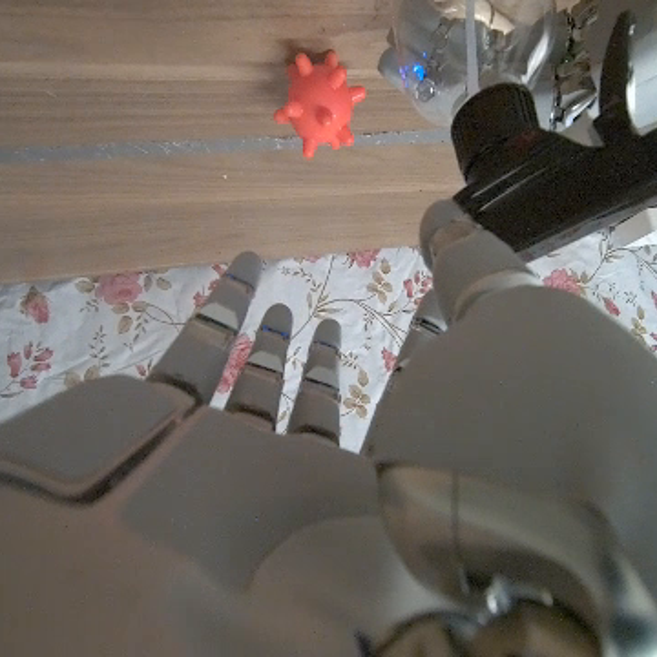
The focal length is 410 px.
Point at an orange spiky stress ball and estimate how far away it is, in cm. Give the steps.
Position in the image: (316, 101)
Edges: (288, 96), (353, 112)
Apparent size = √((353 - 288)² + (112 - 96)²) = 67 px
True size ≈ 4.9 cm
Distance = focal length × true size / apparent size = 410 × 4.9 / 67 = 30.0 cm
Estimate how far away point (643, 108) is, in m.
0.184
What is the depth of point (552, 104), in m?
0.199
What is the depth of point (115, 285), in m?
0.593
